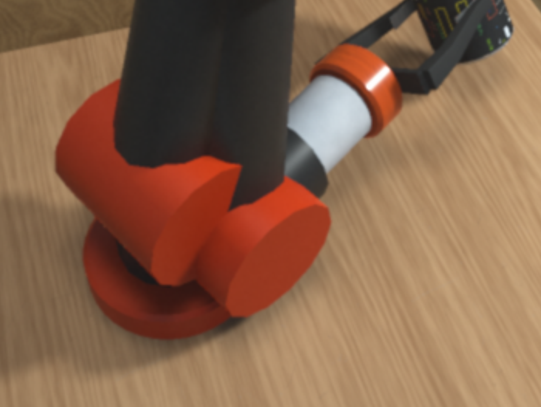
(1) Distance from camera: which is greater, the spot at (99, 251) or the spot at (399, 61)? Answer in JSON.
Solution: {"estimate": "spot at (399, 61)"}
(2) Give me the range from the camera to the spot at (365, 260). [cm] Answer in JSON.
Solution: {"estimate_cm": 73.0}
(3) Which lies at the greater depth: the spot at (305, 68) or the spot at (370, 67)? Answer in JSON.
Solution: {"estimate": "spot at (305, 68)"}
(4) So how far away from us is the spot at (357, 157) in this picture, in cm? Answer in JSON.
Solution: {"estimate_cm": 79.7}
